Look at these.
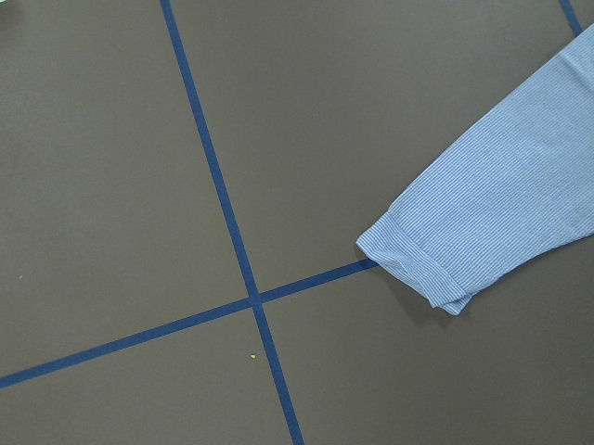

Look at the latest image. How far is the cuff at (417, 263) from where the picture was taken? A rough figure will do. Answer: ~410 mm
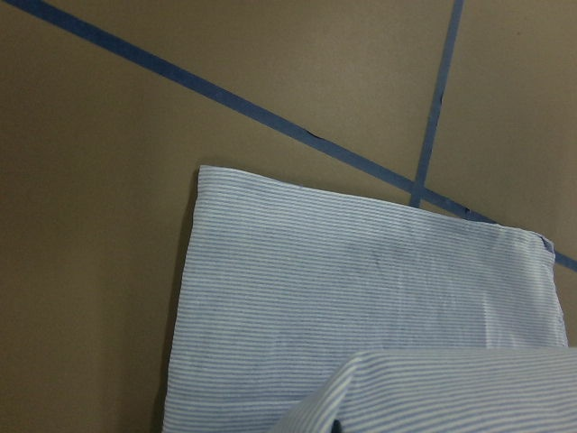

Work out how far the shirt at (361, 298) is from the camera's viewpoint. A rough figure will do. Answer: ~287 mm
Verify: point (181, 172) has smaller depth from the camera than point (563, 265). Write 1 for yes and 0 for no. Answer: 1
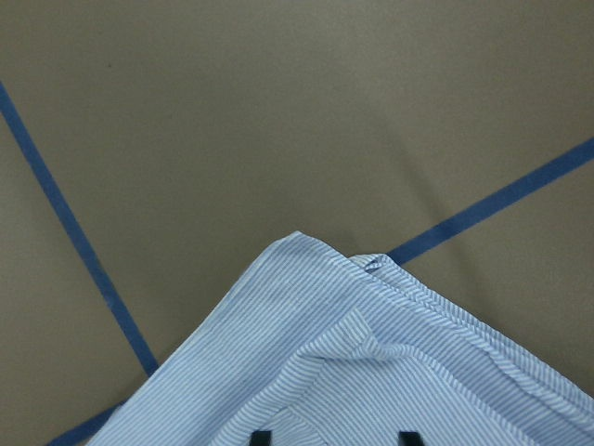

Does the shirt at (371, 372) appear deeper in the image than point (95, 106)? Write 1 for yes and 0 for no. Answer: 0
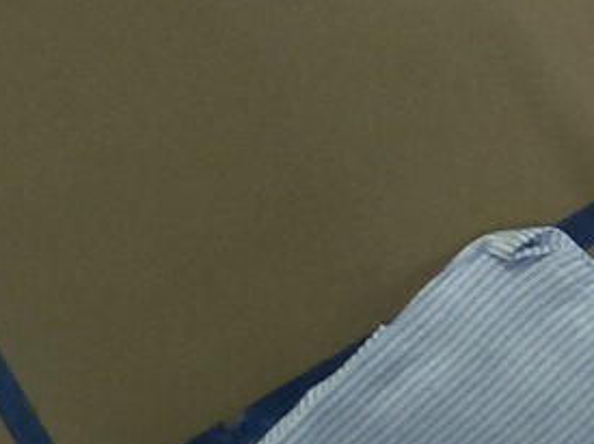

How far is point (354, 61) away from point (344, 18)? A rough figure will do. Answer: ~12 mm
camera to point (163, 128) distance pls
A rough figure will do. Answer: ~279 mm
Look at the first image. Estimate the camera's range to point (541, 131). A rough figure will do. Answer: ~432 mm
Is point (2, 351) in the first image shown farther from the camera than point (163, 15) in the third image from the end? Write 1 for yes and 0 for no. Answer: 1
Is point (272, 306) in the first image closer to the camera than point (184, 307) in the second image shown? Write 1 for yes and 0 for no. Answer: 0
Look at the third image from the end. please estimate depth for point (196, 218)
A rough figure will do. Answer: ~248 mm
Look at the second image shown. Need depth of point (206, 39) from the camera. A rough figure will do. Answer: ~265 mm
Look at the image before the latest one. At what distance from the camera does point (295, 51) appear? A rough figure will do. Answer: ~243 mm
